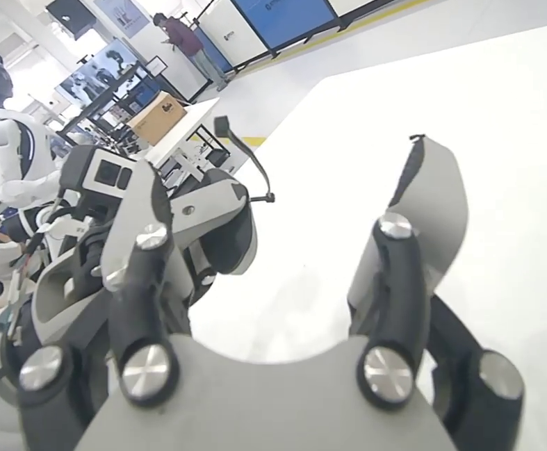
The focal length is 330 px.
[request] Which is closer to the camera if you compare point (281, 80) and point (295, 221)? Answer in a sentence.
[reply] Point (295, 221) is closer.
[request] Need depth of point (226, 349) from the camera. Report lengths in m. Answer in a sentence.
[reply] Point (226, 349) sits about 0.37m away.
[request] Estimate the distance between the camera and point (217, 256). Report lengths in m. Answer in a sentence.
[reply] Point (217, 256) sits about 0.20m away.
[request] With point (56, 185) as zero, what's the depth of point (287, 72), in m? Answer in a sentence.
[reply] Point (287, 72) sits 1.55m further back.
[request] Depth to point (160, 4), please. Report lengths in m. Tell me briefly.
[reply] Maybe 4.43m.
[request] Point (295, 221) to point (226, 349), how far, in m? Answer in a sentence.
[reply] I'd say 0.17m.
